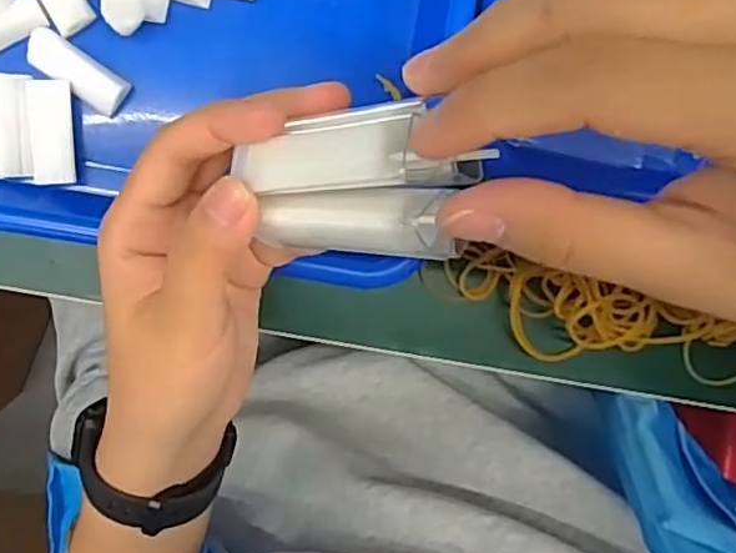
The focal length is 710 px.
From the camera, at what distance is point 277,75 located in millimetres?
319

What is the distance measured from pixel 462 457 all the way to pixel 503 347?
68mm

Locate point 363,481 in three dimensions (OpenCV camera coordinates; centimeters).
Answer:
(-0.7, 9.8, 36.6)

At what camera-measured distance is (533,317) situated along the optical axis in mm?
352

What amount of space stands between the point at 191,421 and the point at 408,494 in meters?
0.147

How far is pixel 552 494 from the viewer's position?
1.174 ft

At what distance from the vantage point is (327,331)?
0.347m

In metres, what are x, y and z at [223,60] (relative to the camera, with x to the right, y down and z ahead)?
(-0.068, -0.100, 0.311)

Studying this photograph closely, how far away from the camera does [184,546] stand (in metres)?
0.311

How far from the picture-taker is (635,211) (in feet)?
0.555

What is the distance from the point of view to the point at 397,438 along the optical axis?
0.409m

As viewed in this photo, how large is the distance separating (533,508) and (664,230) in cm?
22.3

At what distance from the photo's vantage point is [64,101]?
285 mm

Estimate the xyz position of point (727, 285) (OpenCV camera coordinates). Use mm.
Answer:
(75, 0, 172)

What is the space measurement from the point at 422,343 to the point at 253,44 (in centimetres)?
16.4

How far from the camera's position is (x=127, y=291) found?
0.734 ft
